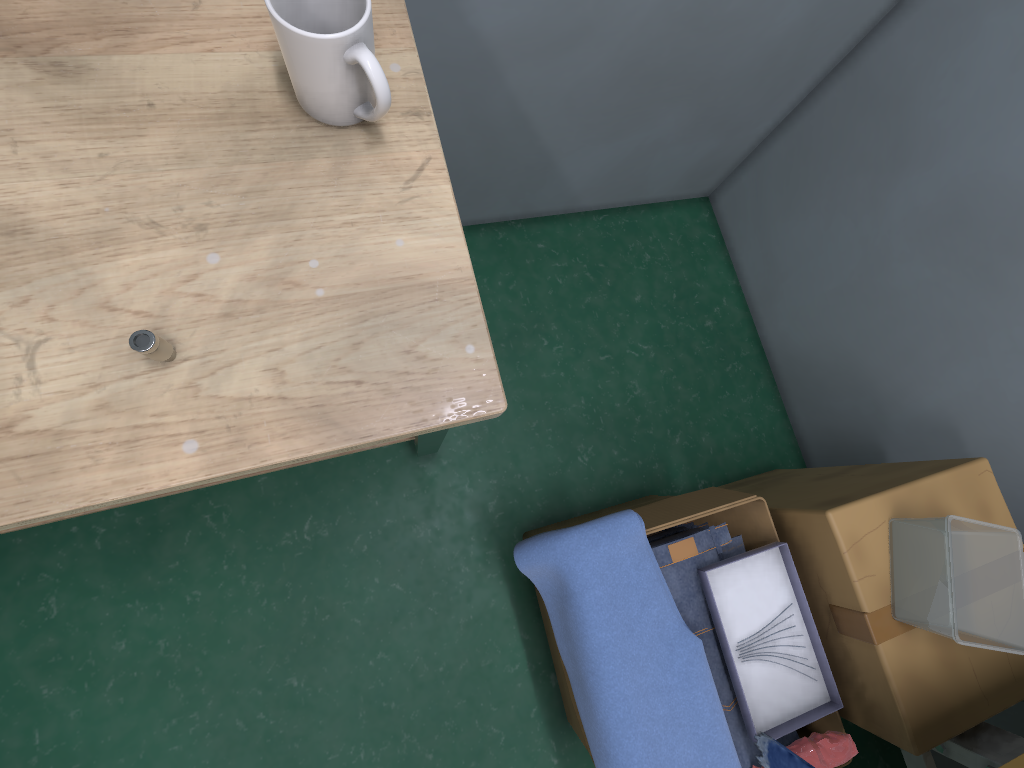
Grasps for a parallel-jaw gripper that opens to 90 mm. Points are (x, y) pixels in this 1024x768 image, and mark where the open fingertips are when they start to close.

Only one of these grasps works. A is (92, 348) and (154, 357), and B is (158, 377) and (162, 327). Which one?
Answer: B

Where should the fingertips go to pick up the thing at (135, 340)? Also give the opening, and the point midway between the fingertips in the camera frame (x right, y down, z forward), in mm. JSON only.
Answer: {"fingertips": [[146, 373], [181, 332]], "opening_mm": 39, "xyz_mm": [-271, -24, 360]}

